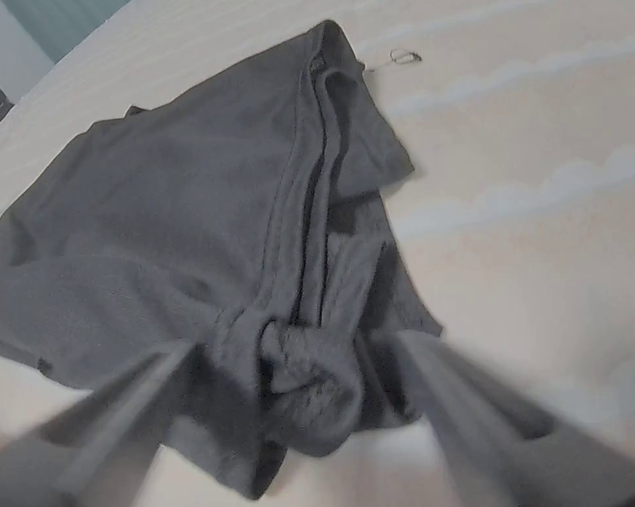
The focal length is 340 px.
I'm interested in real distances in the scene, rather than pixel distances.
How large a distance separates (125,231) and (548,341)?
194 mm

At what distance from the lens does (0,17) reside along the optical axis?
1.312 metres

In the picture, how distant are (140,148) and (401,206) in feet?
0.540

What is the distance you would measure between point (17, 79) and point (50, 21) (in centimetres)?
47.0

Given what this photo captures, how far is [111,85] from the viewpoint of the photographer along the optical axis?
390 millimetres

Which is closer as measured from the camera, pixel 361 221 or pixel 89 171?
pixel 361 221

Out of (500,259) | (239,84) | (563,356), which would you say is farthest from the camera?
(239,84)

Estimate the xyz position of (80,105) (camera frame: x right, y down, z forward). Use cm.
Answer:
(-36.1, -20.8, 40.5)

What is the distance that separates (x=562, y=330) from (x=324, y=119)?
0.418ft

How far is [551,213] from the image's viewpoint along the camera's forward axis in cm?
11.3

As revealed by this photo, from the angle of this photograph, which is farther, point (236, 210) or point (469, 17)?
point (469, 17)

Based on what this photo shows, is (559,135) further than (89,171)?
No

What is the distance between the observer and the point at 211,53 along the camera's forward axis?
0.303 meters

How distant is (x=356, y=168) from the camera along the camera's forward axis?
0.143 metres

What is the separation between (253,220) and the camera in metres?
0.143

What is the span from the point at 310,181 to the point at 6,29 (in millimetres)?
2804

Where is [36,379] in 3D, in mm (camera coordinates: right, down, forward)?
(-159, 83, 160)

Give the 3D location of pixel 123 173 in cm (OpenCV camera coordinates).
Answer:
(-12.4, -4.6, 19.1)

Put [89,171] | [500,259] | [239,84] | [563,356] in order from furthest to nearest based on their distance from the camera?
1. [89,171]
2. [239,84]
3. [500,259]
4. [563,356]

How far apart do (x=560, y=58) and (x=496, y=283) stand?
0.134m

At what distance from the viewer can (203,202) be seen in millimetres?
157

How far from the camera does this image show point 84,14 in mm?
1454

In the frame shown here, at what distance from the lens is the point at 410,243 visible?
0.431ft
